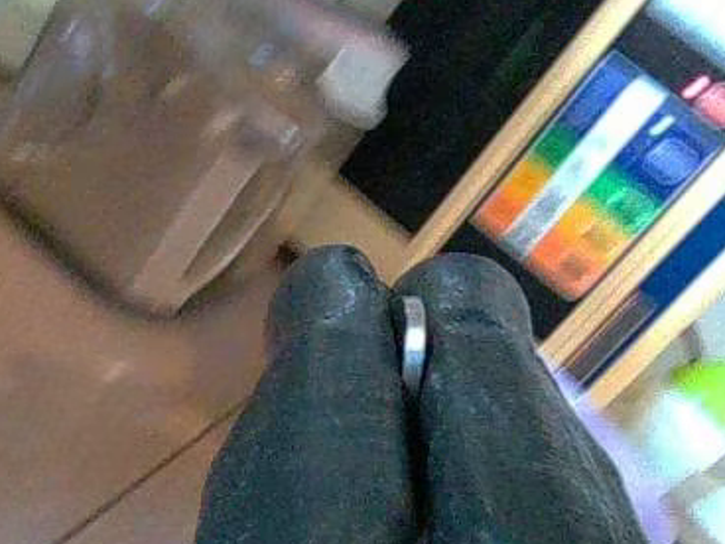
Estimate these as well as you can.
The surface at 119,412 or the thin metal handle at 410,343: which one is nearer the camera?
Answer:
the thin metal handle at 410,343
